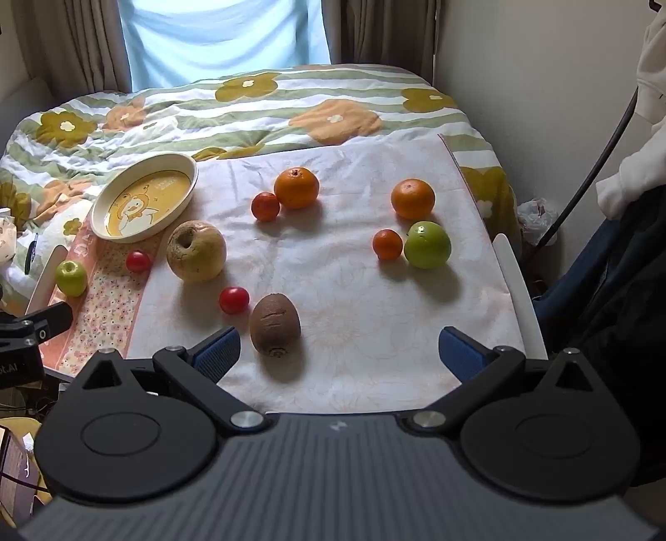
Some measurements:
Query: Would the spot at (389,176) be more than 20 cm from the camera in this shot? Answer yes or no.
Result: Yes
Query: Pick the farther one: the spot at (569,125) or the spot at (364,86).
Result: spot at (364,86)
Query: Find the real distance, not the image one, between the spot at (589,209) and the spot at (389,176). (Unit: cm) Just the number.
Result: 61.5
